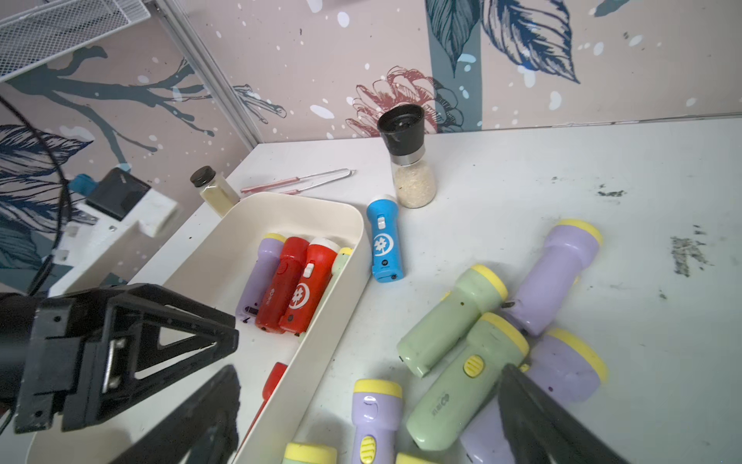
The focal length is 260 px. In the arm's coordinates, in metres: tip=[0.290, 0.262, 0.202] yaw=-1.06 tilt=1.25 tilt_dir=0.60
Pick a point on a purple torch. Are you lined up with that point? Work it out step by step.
Purple torch: at (377, 395)
Where the gripper would land if lowered straight down: (426, 445)
Error right in the picture: about -0.035 m
Error up in the picture: about 0.031 m
Picture right, in the arm's axes = (cos(yaw), sin(yaw)) = (cos(-1.06), sin(-1.06)) = (0.489, -0.872)
Picture up, in the arm's axes = (-sin(yaw), cos(yaw)) = (0.872, 0.489)
Move = error right * picture right + error up * picture up = -0.035 * (0.489, -0.872) + 0.031 * (0.872, 0.489) = (0.010, 0.046) m
New position = tip + move = (0.290, 0.262) + (0.010, 0.046) = (0.300, 0.308) m
Distance to move = sqrt(0.010^2 + 0.046^2) = 0.047 m
Lined up (within 0.02 m)? 0.047 >= 0.02, so no
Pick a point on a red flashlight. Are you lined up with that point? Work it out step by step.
Red flashlight: at (323, 248)
Where the gripper would land if lowered straight down: (426, 445)
Error right in the picture: about -0.105 m
Error up in the picture: about 0.194 m
Picture right, in the arm's axes = (cos(yaw), sin(yaw)) = (cos(-1.06), sin(-1.06)) = (0.489, -0.872)
Picture up, in the arm's axes = (-sin(yaw), cos(yaw)) = (0.872, 0.489)
Move = error right * picture right + error up * picture up = -0.105 * (0.489, -0.872) + 0.194 * (0.872, 0.489) = (0.118, 0.186) m
New position = tip + move = (0.290, 0.262) + (0.118, 0.186) = (0.408, 0.448) m
Distance to move = sqrt(0.118^2 + 0.186^2) = 0.220 m
Lined up (within 0.02 m)? 0.220 >= 0.02, so no
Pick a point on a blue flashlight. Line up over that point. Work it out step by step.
Blue flashlight: at (382, 211)
Where the gripper would land if lowered straight down: (426, 445)
Error right in the picture: about -0.022 m
Error up in the picture: about 0.243 m
Picture right, in the arm's axes = (cos(yaw), sin(yaw)) = (cos(-1.06), sin(-1.06)) = (0.489, -0.872)
Picture up, in the arm's axes = (-sin(yaw), cos(yaw)) = (0.872, 0.489)
Move = error right * picture right + error up * picture up = -0.022 * (0.489, -0.872) + 0.243 * (0.872, 0.489) = (0.201, 0.138) m
New position = tip + move = (0.290, 0.262) + (0.201, 0.138) = (0.491, 0.400) m
Distance to move = sqrt(0.201^2 + 0.138^2) = 0.244 m
Lined up already (within 0.02 m)? 0.244 >= 0.02, so no
